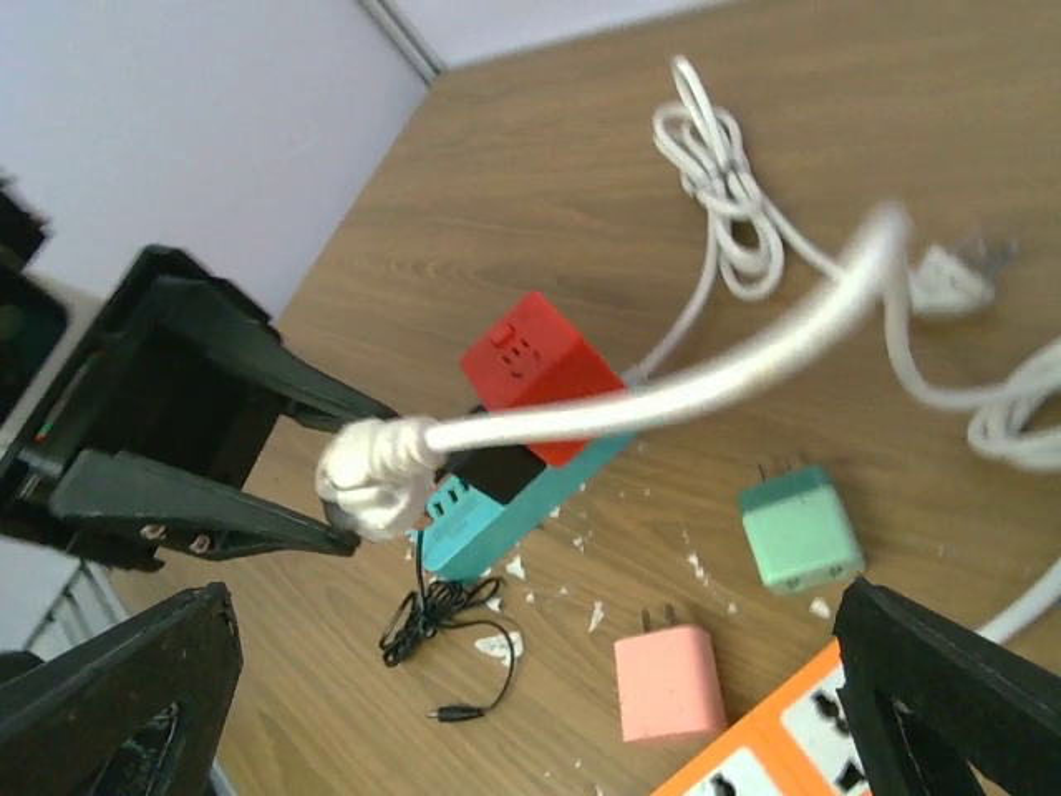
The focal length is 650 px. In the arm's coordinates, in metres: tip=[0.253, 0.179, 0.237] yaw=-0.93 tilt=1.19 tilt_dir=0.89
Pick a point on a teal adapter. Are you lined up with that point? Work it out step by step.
Teal adapter: pixel (798, 526)
Where the gripper would land if lowered vertically: (825, 781)
Gap right in the image ≈ 0.014 m, ignoring height (the point only appears left of the landing spot because of the viewpoint)
Gap up in the image ≈ 0.094 m
Image right, in the arm's axes = (cos(yaw), sin(yaw)) = (cos(-0.93), sin(-0.93)) = (0.598, -0.802)
Image up, in the arm's axes = (-sin(yaw), cos(yaw)) = (0.802, 0.598)
Move = gap right × image right + gap up × image up = 0.014 × (0.598, -0.802) + 0.094 × (0.802, 0.598) = (0.084, 0.045) m
Goal = tip + move = (0.253, 0.179) + (0.084, 0.045) = (0.337, 0.224) m
Distance to move = √(0.084² + 0.045²) = 0.095 m
Lined up (within 0.02 m)? 0.095 ≥ 0.02, so no
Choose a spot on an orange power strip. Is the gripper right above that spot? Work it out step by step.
Orange power strip: pixel (789, 747)
Where the gripper would land if lowered vertically: (825, 781)
Gap right in the image ≈ -0.009 m
Gap up in the image ≈ 0.012 m
Image right, in the arm's axes = (cos(yaw), sin(yaw)) = (cos(-0.93), sin(-0.93)) = (0.598, -0.802)
Image up, in the arm's axes = (-sin(yaw), cos(yaw)) = (0.802, 0.598)
Move = gap right × image right + gap up × image up = -0.009 × (0.598, -0.802) + 0.012 × (0.802, 0.598) = (0.004, 0.014) m
Goal = tip + move = (0.253, 0.179) + (0.004, 0.014) = (0.257, 0.193) m
Distance to move = √(0.004² + 0.014²) = 0.015 m
Lined up (within 0.02 m)? 0.015 < 0.02, so yes
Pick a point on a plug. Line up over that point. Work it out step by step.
Plug: pixel (665, 667)
Where the gripper would land if lowered vertically: (825, 781)
Gap right in the image ≈ -0.054 m
Gap up in the image ≈ 0.048 m
Image right, in the arm's axes = (cos(yaw), sin(yaw)) = (cos(-0.93), sin(-0.93)) = (0.598, -0.802)
Image up, in the arm's axes = (-sin(yaw), cos(yaw)) = (0.802, 0.598)
Move = gap right × image right + gap up × image up = -0.054 × (0.598, -0.802) + 0.048 × (0.802, 0.598) = (0.006, 0.072) m
Goal = tip + move = (0.253, 0.179) + (0.006, 0.072) = (0.259, 0.251) m
Distance to move = √(0.006² + 0.072²) = 0.072 m
Lined up already (within 0.02 m)? 0.072 ≥ 0.02, so no
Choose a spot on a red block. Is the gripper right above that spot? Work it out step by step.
Red block: pixel (532, 360)
Where the gripper would land if lowered vertically: (825, 781)
Gap right in the image ≈ -0.077 m
Gap up in the image ≈ 0.181 m
Image right, in the arm's axes = (cos(yaw), sin(yaw)) = (cos(-0.93), sin(-0.93)) = (0.598, -0.802)
Image up, in the arm's axes = (-sin(yaw), cos(yaw)) = (0.802, 0.598)
Move = gap right × image right + gap up × image up = -0.077 × (0.598, -0.802) + 0.181 × (0.802, 0.598) = (0.099, 0.170) m
Goal = tip + move = (0.253, 0.179) + (0.099, 0.170) = (0.352, 0.349) m
Distance to move = √(0.099² + 0.170²) = 0.197 m
Lined up (within 0.02 m)? 0.197 ≥ 0.02, so no
